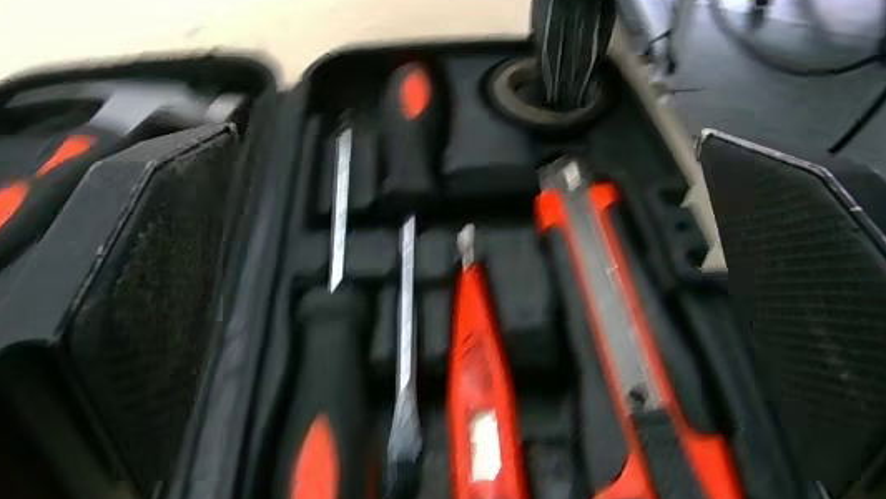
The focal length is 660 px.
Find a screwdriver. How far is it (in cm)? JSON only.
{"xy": [489, 488], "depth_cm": 16.4}
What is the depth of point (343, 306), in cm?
19.9
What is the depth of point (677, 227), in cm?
21.5
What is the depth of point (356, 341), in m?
0.193
